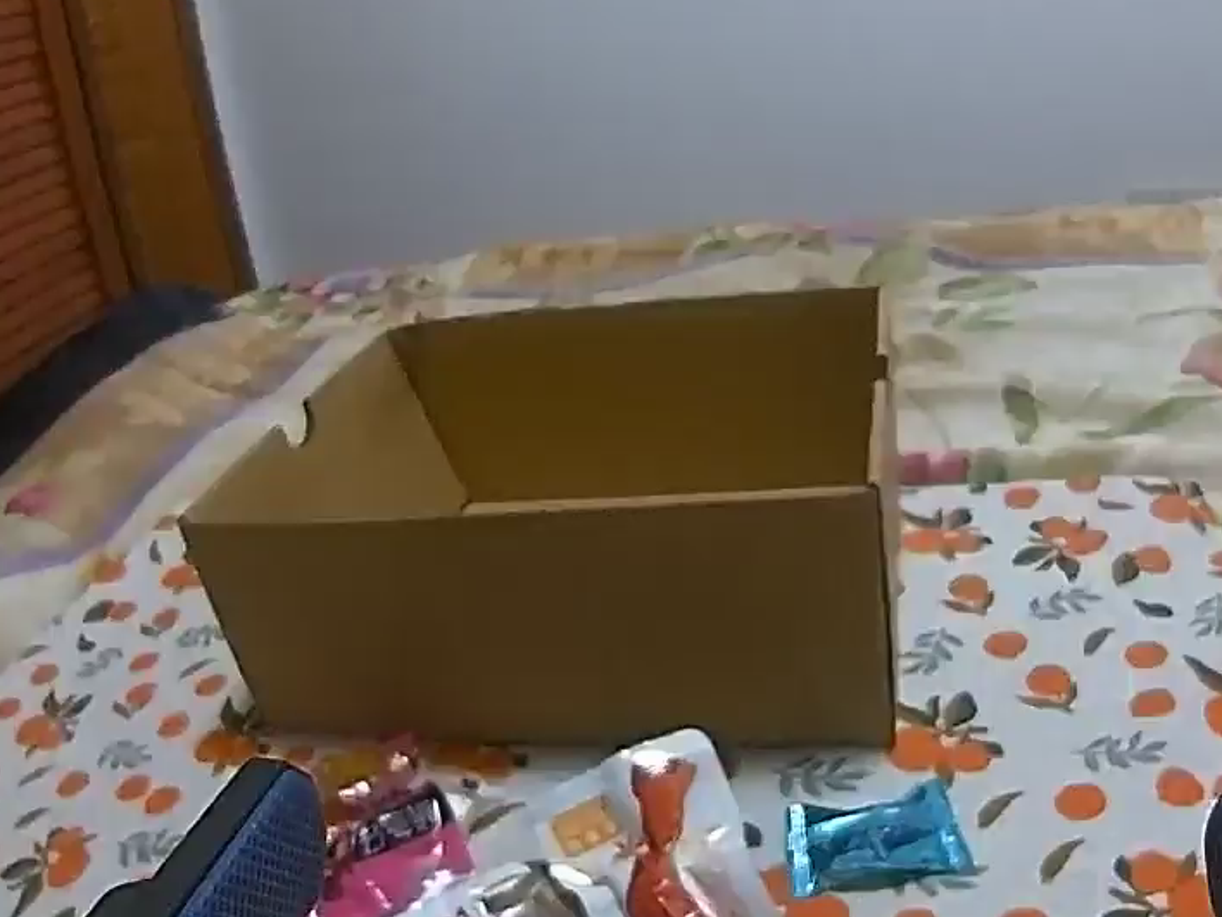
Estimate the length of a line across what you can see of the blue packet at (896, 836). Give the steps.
Physical size ≈ 6.6 cm
Edges: (783, 857), (958, 825)
Apparent size = √((958 − 783)² + (857 − 825)²) = 178 px
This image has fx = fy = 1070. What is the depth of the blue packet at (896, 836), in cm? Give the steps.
Depth = focal length × physical size / apparent size = 1070 × 6.6 / 178 = 39.7 cm
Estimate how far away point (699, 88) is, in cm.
185.6
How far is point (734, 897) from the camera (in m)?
0.319
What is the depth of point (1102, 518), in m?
0.562
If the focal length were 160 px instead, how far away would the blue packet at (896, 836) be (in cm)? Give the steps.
Depth = focal length × physical size / apparent size = 160 × 6.6 / 178 = 5.9 cm
